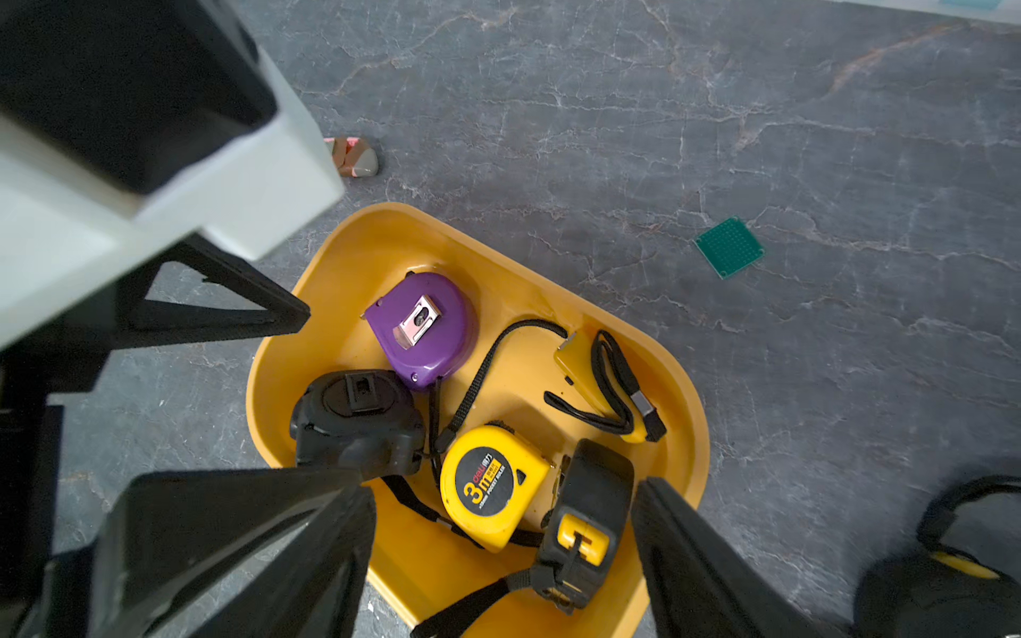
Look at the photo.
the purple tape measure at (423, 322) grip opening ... 6.4 cm
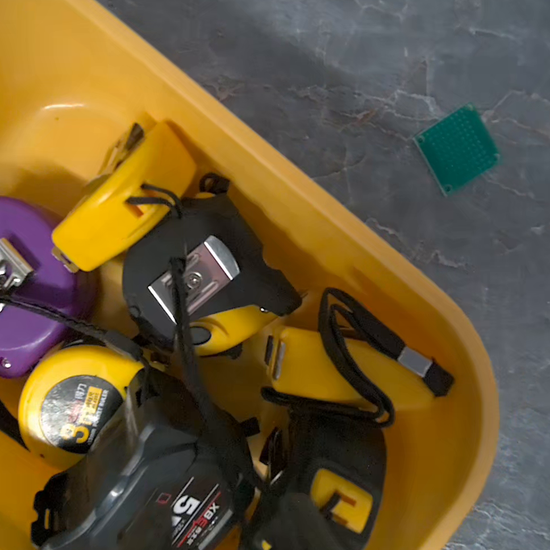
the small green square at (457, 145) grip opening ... 3.1 cm
